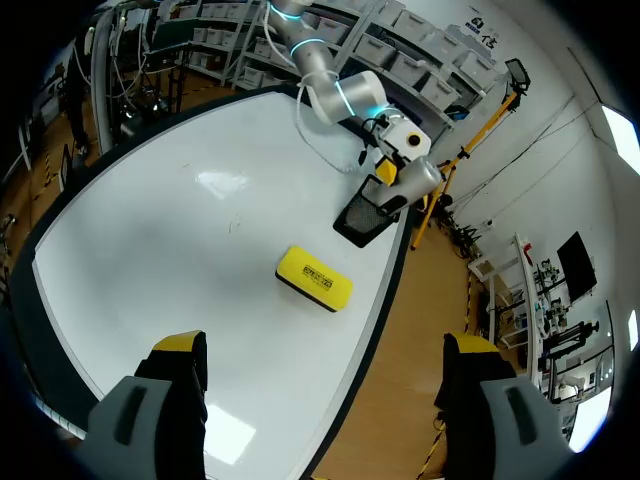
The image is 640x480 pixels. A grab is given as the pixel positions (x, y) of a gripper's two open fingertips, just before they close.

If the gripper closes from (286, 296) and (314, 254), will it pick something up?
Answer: Yes

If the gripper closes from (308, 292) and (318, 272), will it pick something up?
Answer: No

